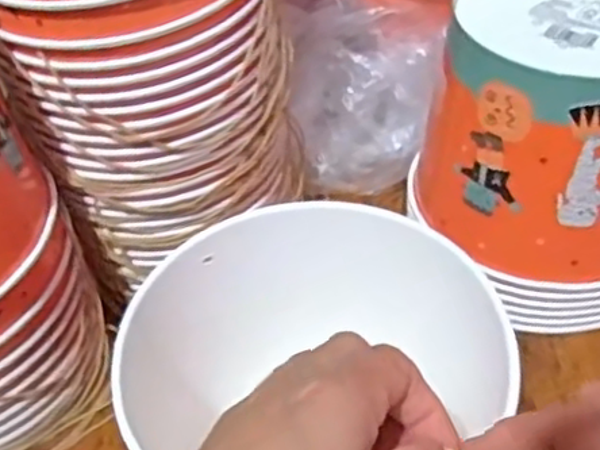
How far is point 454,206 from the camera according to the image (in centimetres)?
47.3

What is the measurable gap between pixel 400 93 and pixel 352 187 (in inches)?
2.90

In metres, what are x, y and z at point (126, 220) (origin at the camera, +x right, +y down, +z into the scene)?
(-0.104, -0.003, 0.474)

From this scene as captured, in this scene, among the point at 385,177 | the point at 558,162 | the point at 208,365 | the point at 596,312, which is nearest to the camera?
the point at 208,365

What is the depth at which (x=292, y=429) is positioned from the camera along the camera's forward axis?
0.784ft

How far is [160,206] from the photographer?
18.45 inches

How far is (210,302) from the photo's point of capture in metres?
0.37

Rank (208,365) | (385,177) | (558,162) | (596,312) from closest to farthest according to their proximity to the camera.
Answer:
(208,365) → (558,162) → (596,312) → (385,177)

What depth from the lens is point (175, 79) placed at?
41.9cm

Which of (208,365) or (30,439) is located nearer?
(208,365)

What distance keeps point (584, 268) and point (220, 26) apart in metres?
0.24

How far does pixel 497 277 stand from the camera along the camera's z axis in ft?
1.54

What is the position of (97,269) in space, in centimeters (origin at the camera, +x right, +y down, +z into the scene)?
(-12.9, 2.8, 50.5)

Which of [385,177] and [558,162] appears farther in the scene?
[385,177]

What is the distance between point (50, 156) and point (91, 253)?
0.08 m

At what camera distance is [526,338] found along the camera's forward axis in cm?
49.4

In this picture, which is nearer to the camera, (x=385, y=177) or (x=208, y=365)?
(x=208, y=365)

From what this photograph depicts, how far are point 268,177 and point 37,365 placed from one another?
17.7 centimetres

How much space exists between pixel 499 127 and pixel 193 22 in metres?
0.17

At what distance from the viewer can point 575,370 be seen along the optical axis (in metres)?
0.47

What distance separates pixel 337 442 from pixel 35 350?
256mm

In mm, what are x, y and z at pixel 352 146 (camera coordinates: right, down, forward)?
(37, -57, 571)

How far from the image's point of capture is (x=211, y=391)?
0.36 meters
